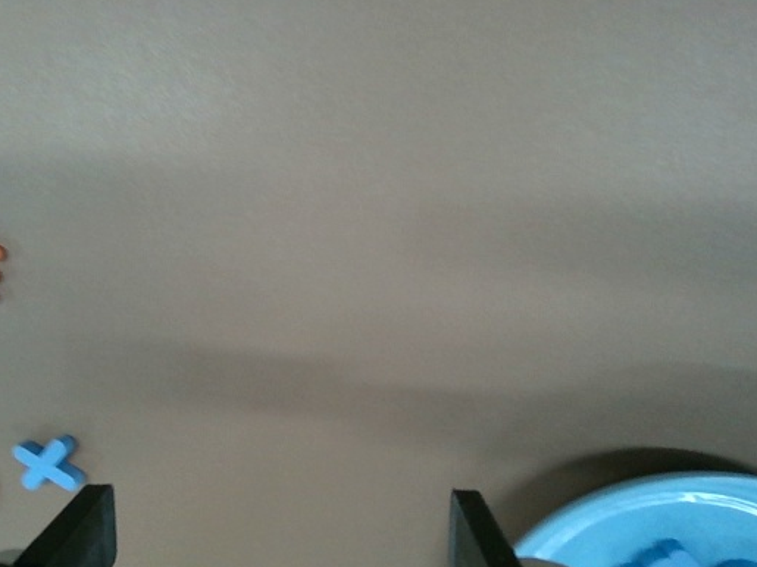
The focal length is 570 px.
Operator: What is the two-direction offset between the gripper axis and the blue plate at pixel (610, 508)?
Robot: 0.14 m right, then 0.04 m down
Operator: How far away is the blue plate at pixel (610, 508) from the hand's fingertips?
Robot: about 0.17 m
